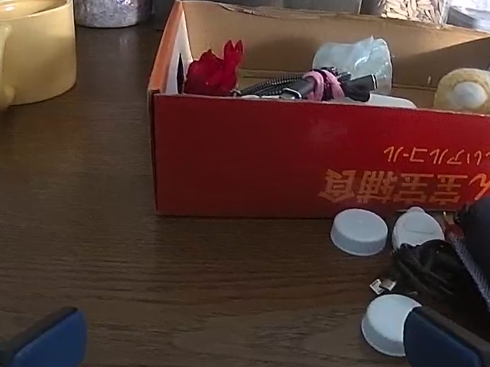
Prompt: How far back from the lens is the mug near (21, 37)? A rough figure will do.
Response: About 14 inches.

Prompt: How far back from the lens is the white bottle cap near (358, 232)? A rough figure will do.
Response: About 10 inches.

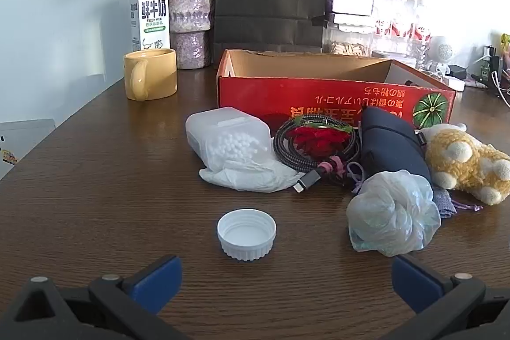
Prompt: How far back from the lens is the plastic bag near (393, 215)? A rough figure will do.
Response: About 8 inches.

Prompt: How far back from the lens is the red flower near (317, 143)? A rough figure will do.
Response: About 13 inches.

